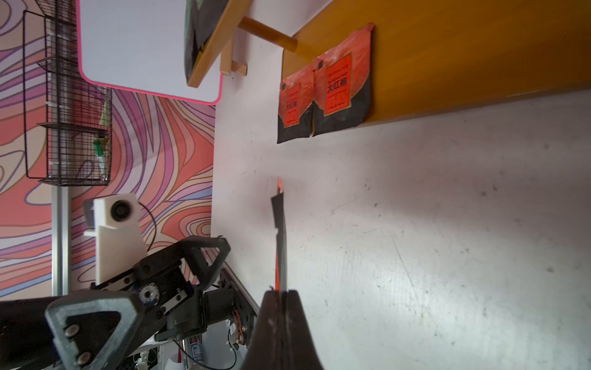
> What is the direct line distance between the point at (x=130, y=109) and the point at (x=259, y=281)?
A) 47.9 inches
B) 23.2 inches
B
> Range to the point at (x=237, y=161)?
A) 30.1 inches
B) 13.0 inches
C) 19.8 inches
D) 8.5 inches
C
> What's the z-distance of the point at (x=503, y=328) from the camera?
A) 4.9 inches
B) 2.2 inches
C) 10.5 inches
A
